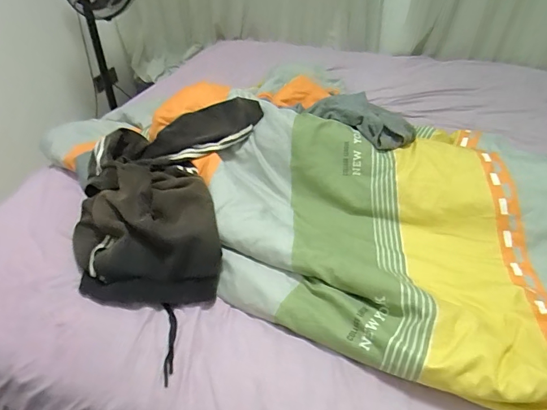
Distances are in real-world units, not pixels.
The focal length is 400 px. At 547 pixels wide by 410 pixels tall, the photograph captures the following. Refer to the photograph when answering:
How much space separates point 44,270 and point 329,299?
0.611 metres

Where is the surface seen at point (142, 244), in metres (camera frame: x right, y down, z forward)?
(-0.280, 0.084, 0.887)

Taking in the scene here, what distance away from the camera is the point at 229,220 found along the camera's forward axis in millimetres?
895

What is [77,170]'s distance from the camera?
110.8 cm

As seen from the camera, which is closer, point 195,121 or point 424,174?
point 424,174

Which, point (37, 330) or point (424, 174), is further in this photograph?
point (424, 174)

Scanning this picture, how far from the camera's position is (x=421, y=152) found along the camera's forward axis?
100.8cm

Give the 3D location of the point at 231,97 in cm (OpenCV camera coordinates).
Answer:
(-11.3, -29.4, 109.3)

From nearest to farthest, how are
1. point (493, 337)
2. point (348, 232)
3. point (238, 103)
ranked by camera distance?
point (493, 337)
point (348, 232)
point (238, 103)

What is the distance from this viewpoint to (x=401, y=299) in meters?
0.721

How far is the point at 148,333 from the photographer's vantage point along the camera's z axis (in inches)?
31.44

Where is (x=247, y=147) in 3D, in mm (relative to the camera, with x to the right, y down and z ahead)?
(-66, -154, 1065)

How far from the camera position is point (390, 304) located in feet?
2.407

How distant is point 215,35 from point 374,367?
1.861 m

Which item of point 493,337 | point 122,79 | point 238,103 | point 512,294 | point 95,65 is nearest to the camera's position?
point 493,337

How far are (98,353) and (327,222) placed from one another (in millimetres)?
551

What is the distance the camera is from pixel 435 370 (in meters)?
0.649

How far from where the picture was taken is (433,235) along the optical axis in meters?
0.927

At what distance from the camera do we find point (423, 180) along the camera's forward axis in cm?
95.5

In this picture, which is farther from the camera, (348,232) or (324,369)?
(348,232)

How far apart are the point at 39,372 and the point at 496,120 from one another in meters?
1.512

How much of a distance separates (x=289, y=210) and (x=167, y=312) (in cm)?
35.8

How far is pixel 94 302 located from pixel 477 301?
2.523ft
